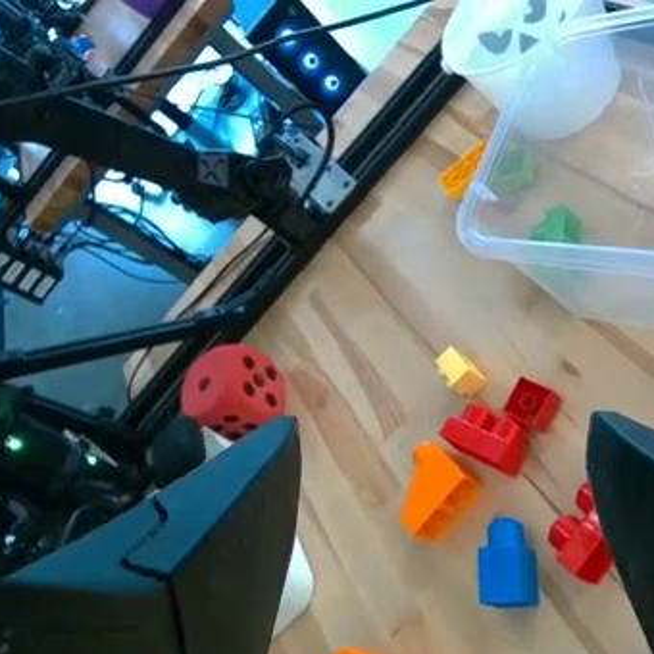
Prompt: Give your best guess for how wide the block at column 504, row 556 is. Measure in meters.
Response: I'd say 0.040 m.

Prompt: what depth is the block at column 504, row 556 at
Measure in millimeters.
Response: Close to 433 mm.

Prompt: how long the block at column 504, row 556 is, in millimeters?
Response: Probably 59 mm.

